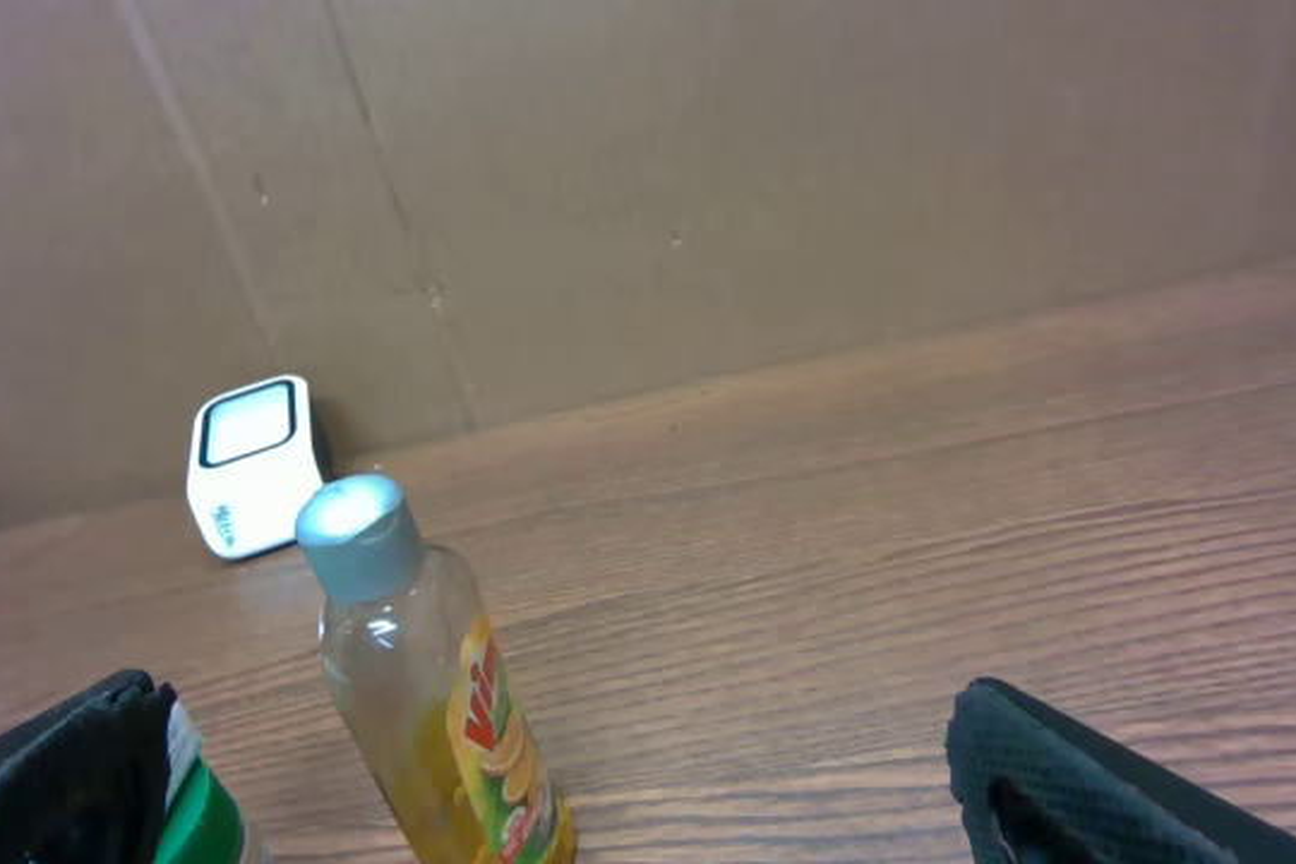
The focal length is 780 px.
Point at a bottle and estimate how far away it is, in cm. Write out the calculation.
Location: (411, 663)
Edge pixels: (341, 717), (497, 653)
Apparent size = sqrt((497 - 341)^2 + (717 - 653)^2) = 169 px
True size ≈ 4.8 cm
Depth = focal length * true size / apparent size = 780 * 4.8 / 169 = 22.2 cm
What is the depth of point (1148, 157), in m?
0.530
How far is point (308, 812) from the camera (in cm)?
33.2
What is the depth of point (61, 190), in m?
0.594
